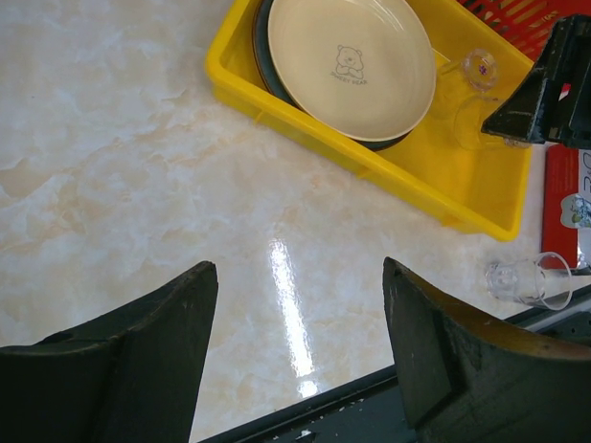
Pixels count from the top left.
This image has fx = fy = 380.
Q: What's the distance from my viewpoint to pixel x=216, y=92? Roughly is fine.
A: around 35 cm
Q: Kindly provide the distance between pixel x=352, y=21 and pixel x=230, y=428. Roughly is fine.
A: around 44 cm
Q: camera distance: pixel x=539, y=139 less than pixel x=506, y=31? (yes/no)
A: yes
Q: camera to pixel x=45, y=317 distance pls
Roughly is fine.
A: around 29 cm
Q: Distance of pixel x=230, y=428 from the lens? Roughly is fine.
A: around 33 cm
